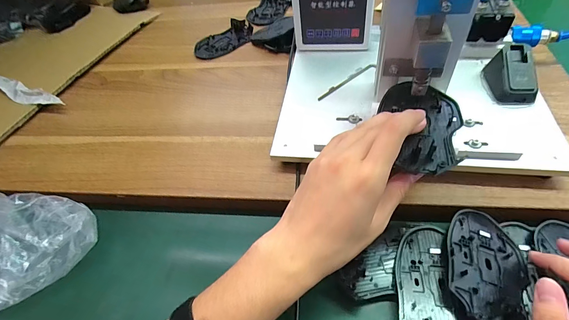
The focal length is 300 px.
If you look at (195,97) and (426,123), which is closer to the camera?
(426,123)

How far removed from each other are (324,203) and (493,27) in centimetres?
32.6

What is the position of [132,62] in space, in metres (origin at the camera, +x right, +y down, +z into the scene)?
(-0.273, -0.175, 0.548)

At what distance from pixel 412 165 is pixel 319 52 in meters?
0.26

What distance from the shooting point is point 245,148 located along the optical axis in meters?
0.38

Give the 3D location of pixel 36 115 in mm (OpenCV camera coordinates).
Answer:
(-379, -69, 470)

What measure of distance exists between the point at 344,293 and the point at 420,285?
6.8 centimetres

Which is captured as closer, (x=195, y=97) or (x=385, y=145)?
(x=385, y=145)

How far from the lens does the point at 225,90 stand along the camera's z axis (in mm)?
469

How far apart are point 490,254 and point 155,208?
36.2 centimetres

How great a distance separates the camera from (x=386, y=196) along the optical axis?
250mm

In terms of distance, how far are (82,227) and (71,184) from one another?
79mm

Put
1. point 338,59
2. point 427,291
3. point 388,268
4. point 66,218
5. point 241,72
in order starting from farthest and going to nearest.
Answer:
point 241,72, point 338,59, point 66,218, point 388,268, point 427,291

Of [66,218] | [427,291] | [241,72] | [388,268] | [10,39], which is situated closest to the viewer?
[427,291]

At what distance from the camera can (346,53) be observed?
0.44 metres

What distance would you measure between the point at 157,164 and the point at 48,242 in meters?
0.13

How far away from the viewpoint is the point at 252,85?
46.6 cm

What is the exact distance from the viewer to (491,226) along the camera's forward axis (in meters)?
0.29

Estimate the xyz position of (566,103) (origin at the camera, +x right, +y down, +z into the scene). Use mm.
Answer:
(342, -68, 360)

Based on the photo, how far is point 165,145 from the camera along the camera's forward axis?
0.41 metres

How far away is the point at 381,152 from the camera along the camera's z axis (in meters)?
0.22

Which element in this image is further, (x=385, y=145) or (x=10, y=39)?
(x=10, y=39)

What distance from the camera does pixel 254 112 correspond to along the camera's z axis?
1.405 feet
